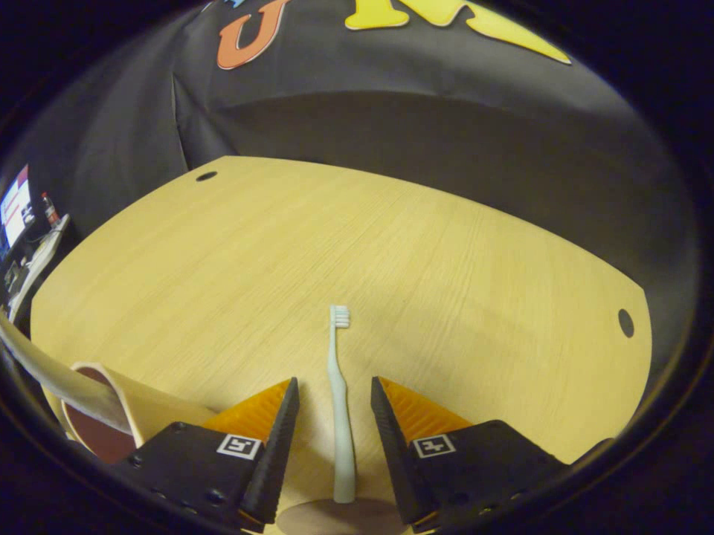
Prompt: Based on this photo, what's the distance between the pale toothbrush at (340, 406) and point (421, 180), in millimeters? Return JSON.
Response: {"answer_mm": 375}

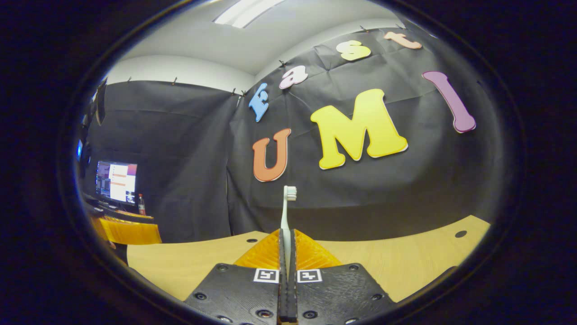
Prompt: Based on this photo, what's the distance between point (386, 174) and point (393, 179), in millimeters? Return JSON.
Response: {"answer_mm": 33}

